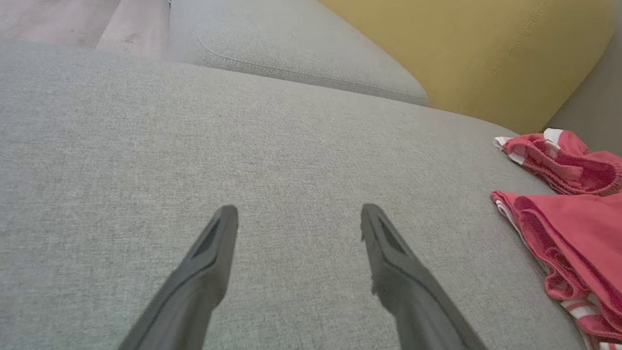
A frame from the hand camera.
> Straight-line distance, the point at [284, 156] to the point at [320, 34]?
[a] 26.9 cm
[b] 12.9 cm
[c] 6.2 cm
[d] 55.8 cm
[d]
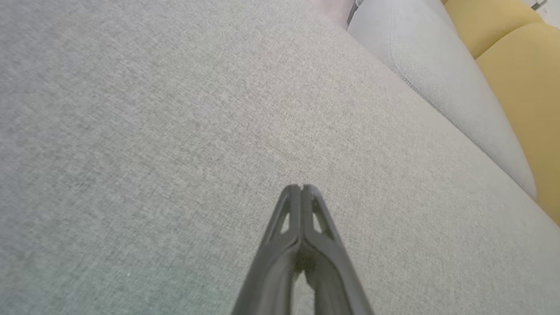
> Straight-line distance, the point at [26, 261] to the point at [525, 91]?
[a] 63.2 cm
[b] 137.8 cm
[b]
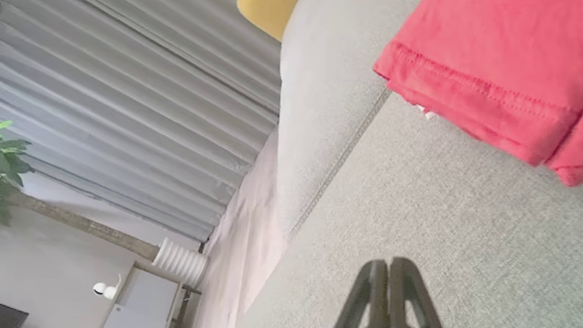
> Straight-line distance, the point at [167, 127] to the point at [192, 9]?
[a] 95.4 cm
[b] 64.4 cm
[a]
